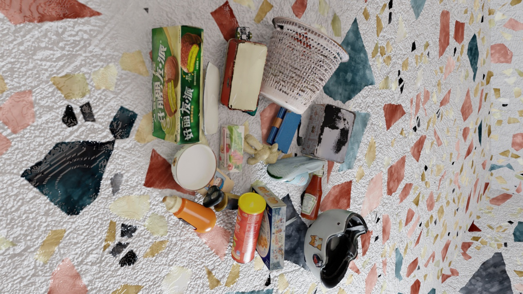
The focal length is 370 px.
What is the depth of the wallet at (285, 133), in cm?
112.4
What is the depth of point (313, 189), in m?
1.243
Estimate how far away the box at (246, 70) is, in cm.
92.0
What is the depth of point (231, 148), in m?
0.955
